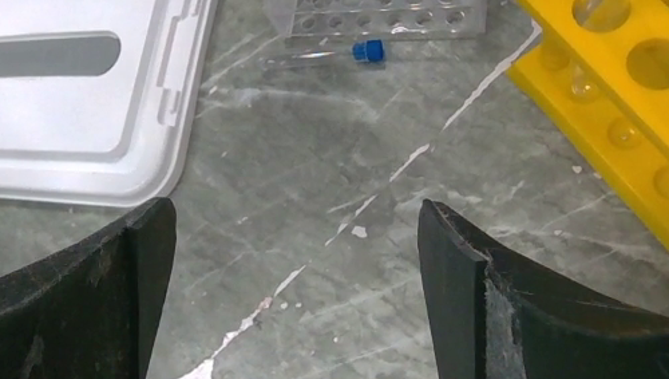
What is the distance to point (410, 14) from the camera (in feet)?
1.168

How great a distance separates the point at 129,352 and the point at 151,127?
288 millimetres

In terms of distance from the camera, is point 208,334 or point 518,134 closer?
point 518,134

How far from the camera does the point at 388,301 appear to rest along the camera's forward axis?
32.1cm

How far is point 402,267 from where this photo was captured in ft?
1.061

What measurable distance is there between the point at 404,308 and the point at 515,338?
244mm

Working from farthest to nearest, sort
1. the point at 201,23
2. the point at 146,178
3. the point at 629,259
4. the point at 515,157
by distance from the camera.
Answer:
the point at 201,23
the point at 146,178
the point at 515,157
the point at 629,259

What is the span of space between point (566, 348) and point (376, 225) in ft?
0.888

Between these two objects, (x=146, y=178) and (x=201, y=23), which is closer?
(x=146, y=178)

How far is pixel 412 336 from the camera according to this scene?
313mm

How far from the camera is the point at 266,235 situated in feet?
1.156

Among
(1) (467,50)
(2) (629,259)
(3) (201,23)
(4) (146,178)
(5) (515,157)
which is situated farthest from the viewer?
(3) (201,23)

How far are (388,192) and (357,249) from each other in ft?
0.122

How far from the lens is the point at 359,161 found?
1.138ft

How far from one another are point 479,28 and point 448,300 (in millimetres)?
262

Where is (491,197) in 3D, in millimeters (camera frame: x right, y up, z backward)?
(85, -4, -319)

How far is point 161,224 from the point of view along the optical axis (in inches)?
5.37

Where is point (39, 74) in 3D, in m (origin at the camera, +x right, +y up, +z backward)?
(-0.224, 0.087, -0.426)

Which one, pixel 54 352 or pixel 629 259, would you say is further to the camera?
pixel 629 259

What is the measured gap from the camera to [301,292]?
0.336m

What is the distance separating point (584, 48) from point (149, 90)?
277 mm

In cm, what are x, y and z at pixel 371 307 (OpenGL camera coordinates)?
(2.0, -6.4, -32.3)

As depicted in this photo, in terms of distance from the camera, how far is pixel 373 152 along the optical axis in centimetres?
34.6
